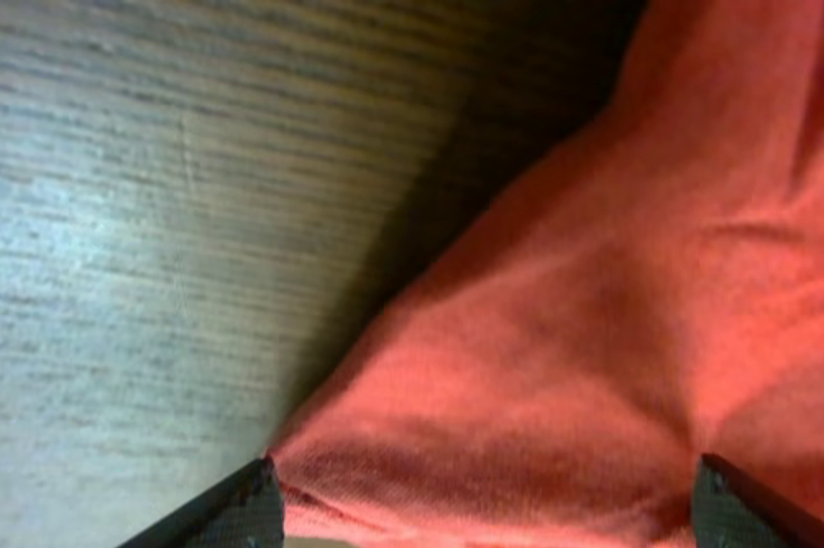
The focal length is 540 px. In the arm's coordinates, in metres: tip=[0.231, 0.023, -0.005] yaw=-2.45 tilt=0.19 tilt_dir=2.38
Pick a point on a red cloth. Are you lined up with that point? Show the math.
Red cloth: at (724, 289)
Where the gripper would land: (486, 483)
Offset right in the picture ≈ 0.032 m
Offset up in the picture ≈ 0.041 m
Picture right, in the arm's axes = (cos(yaw), sin(yaw)) = (cos(-2.45), sin(-2.45)) = (-0.770, -0.638)
Picture up, in the arm's axes = (-sin(yaw), cos(yaw)) = (0.638, -0.770)
Move = offset right * picture right + offset up * picture up = 0.032 * (-0.770, -0.638) + 0.041 * (0.638, -0.770) = (0.002, -0.052) m
Goal = tip + move = (0.231, 0.023) + (0.002, -0.052) = (0.233, -0.029) m
Length of the move = sqrt(0.002^2 + (-0.052)^2) = 0.052 m
Lined up (within 0.02 m)? 0.052 >= 0.02, so no
